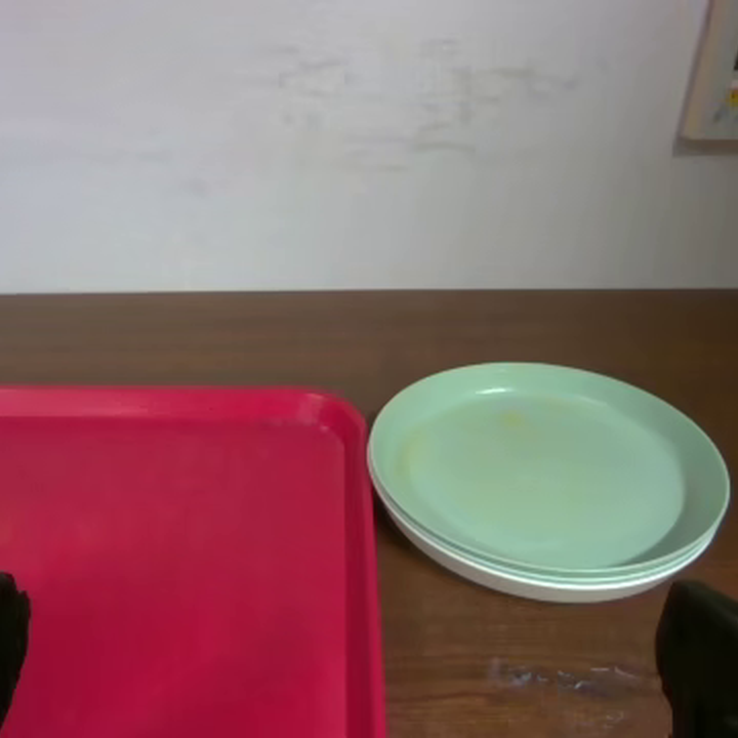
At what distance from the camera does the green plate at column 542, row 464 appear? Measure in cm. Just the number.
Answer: 39.1
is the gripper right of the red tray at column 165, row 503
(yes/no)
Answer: yes
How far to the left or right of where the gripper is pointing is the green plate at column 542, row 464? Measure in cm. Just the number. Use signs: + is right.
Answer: +11.8
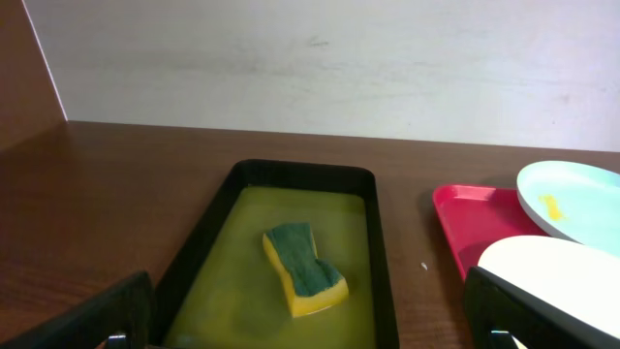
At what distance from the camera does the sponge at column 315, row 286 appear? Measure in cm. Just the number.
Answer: 27.1
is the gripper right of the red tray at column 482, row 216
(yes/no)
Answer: no
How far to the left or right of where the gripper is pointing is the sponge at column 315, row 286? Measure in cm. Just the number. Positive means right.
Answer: +0.4
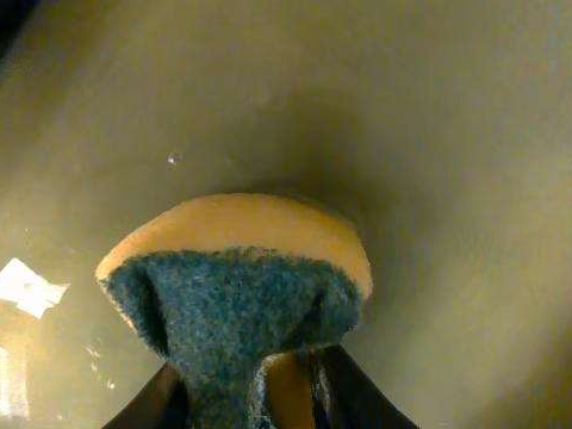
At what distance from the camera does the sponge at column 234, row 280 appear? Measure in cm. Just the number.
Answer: 6.7
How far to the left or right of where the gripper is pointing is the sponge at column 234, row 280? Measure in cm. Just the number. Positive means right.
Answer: -0.4
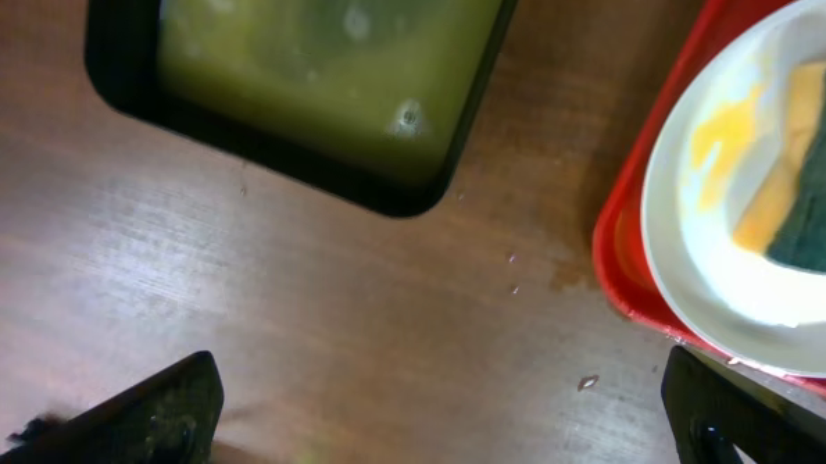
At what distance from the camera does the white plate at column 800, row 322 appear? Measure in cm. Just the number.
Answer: 24.2
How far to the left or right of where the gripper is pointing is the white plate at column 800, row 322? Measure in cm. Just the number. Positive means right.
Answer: +19.3
